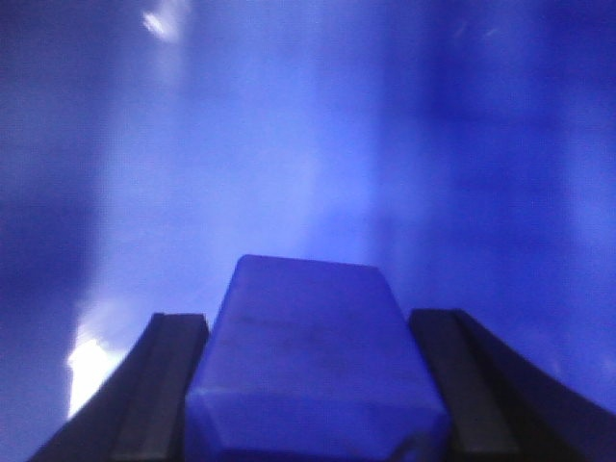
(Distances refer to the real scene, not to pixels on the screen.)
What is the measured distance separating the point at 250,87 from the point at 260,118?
0.054ft

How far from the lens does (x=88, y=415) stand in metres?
0.075

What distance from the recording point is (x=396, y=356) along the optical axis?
85 millimetres

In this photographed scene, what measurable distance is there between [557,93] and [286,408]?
23.9cm

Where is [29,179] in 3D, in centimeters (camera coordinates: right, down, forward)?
(-12.4, -1.5, 21.4)

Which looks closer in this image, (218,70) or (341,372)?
(341,372)

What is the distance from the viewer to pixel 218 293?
21.7 cm

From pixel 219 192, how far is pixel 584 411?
0.582ft

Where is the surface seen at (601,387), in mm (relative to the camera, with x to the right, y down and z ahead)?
(139, 83, 228)

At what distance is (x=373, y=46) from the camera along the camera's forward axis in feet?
0.799

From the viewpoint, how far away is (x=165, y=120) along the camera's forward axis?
22.5 centimetres

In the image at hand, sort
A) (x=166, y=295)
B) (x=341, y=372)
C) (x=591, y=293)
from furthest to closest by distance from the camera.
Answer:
(x=591, y=293), (x=166, y=295), (x=341, y=372)

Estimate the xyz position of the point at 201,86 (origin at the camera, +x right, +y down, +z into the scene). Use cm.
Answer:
(-5.1, -6.1, 23.0)

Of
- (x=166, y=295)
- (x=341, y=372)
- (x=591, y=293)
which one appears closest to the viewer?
(x=341, y=372)

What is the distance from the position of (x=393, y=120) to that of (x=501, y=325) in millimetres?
113

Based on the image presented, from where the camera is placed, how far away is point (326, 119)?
237mm

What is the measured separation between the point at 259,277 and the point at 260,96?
0.143 m

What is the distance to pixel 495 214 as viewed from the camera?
0.784ft

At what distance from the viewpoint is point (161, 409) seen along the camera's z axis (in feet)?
0.254

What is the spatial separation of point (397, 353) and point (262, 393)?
0.086 feet

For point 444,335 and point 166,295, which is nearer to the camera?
point 444,335

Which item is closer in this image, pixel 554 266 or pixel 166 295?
pixel 166 295

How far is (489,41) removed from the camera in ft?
0.822
